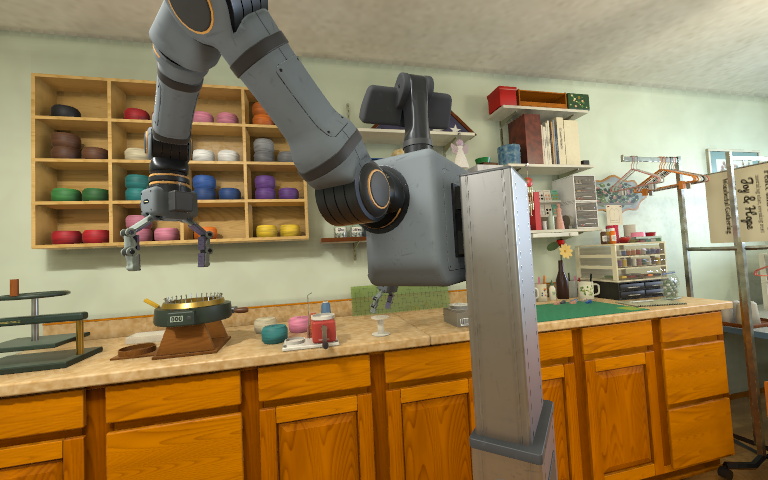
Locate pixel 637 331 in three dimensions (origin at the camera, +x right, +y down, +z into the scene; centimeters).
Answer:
(124.5, 44.9, 162.2)

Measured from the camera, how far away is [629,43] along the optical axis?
197.4 cm

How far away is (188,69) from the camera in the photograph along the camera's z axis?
0.45 m

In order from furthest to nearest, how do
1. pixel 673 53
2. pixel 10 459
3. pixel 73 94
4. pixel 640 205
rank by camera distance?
pixel 640 205
pixel 673 53
pixel 73 94
pixel 10 459

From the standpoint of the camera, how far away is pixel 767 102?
2.85 metres

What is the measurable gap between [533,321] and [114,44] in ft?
7.61

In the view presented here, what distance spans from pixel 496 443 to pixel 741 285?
219.3cm

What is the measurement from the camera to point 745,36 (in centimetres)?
196.4

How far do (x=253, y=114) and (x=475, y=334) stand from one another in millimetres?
1687

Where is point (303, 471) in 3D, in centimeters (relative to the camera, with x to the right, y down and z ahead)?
(-30.0, 86.2, 123.0)

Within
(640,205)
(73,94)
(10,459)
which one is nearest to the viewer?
(10,459)

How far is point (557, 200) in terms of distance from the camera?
2.18 m

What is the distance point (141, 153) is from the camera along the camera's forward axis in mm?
1603

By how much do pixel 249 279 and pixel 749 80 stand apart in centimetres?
387.1

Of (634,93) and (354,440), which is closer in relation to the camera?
(354,440)

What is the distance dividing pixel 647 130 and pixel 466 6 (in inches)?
73.73

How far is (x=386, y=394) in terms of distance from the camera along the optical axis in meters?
1.32

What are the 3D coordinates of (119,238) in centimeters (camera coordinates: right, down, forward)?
(-127.2, -0.7, 158.9)

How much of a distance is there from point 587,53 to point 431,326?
6.410 ft

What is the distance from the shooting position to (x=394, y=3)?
1565 mm

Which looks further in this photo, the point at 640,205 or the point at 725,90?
the point at 725,90

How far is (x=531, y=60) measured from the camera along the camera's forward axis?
2.10 m

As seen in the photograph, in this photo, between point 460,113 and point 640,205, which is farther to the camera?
point 640,205
